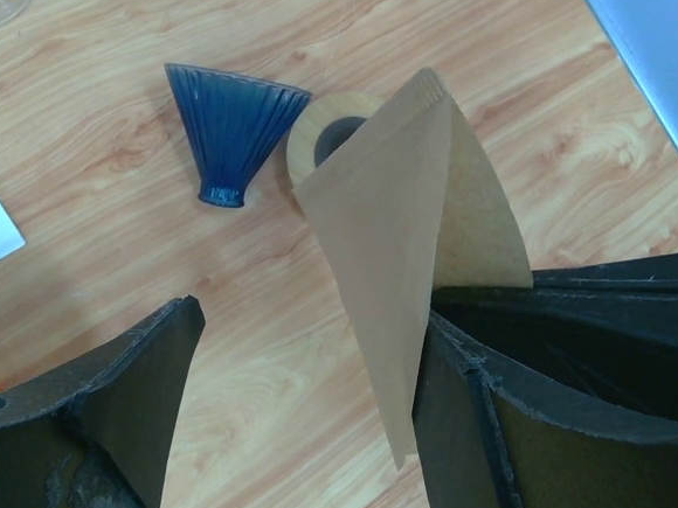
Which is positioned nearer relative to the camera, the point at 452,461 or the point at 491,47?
the point at 452,461

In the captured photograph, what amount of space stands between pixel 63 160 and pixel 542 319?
314mm

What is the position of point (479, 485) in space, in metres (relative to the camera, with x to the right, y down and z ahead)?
(0.024, 0.039, 0.088)

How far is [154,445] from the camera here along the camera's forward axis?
107 mm

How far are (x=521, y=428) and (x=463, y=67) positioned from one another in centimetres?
39.3

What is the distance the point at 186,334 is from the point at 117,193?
0.23 meters

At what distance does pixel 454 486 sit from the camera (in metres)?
0.10

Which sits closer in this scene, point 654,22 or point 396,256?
point 396,256

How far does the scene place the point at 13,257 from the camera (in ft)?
1.00

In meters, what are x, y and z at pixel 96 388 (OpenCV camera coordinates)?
(-0.039, 0.022, 0.078)

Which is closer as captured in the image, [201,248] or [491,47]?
[201,248]

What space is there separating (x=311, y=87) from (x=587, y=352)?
30.9cm

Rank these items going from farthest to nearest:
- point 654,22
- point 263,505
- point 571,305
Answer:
point 654,22 → point 263,505 → point 571,305

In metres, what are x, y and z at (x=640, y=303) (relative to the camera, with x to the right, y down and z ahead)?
(0.063, 0.010, 0.111)

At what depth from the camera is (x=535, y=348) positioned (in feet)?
0.41

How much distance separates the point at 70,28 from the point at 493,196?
33.5 centimetres

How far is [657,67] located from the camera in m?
0.51

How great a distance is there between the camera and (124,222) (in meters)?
0.33

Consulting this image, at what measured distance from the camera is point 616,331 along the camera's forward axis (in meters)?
0.11

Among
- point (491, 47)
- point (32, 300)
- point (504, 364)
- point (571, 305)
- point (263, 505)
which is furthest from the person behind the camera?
point (491, 47)

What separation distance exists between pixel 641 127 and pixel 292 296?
0.34m

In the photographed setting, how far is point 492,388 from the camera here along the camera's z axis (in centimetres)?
8.6

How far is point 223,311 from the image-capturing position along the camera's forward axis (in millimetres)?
339
